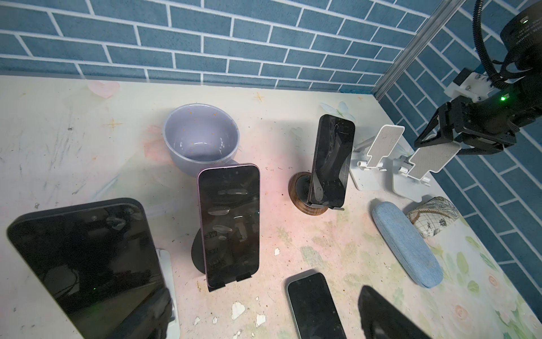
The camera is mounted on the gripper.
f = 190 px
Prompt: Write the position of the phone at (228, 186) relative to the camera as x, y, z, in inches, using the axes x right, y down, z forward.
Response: (-1.5, 0.1, 8.3)

